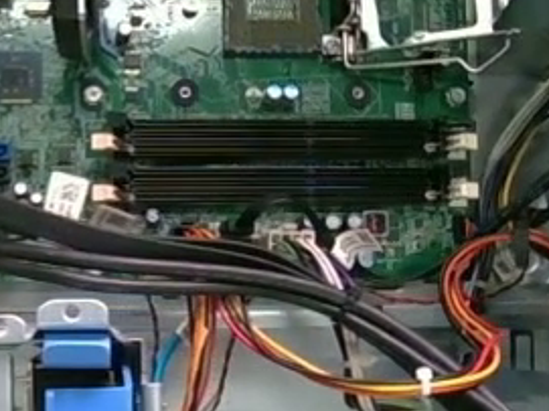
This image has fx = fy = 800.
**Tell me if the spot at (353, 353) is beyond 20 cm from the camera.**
Yep

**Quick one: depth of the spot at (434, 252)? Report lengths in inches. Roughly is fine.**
It's roughly 14 in from the lens.

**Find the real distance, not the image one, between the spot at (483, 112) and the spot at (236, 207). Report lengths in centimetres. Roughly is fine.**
The distance is about 12 cm.

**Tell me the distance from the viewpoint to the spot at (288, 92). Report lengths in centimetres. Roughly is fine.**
35 cm, roughly.

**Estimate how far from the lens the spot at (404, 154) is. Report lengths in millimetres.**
Roughly 358 mm.

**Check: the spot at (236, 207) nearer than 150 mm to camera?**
Nope

